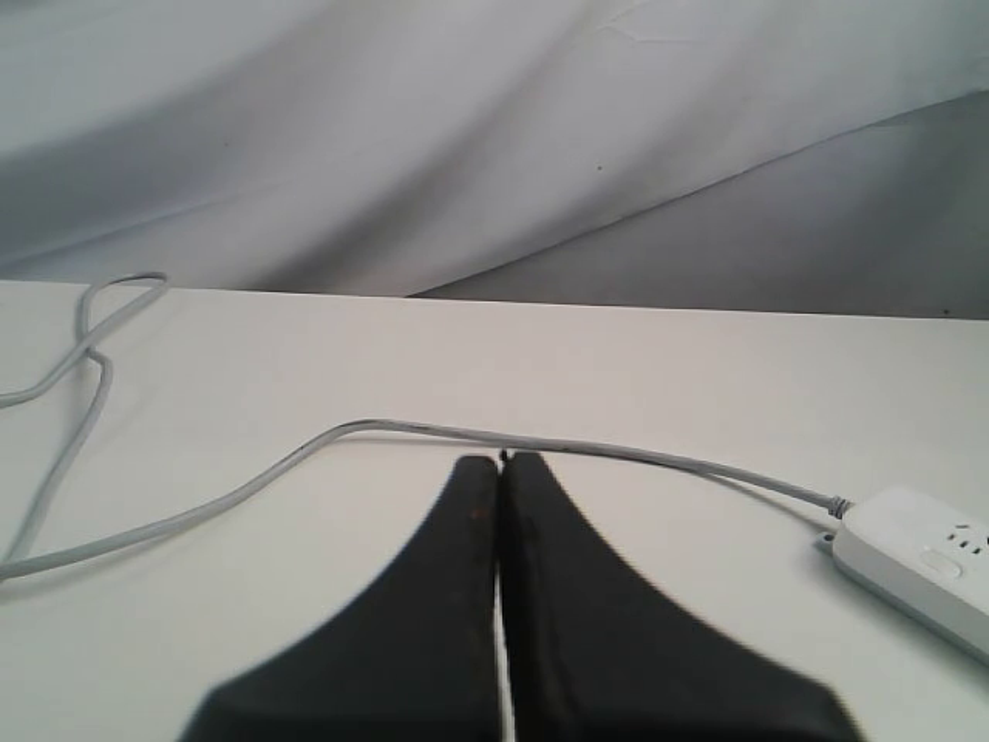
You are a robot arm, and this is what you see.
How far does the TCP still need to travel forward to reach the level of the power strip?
21.9 centimeters.
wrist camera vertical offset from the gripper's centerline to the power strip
16.2 centimeters down.
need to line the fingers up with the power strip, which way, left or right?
Right.
